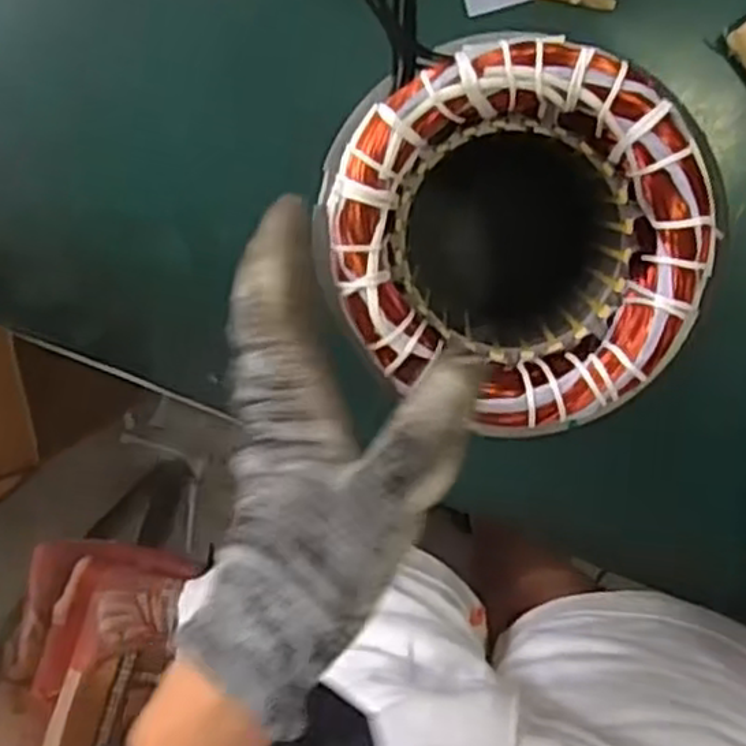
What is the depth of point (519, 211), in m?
0.328
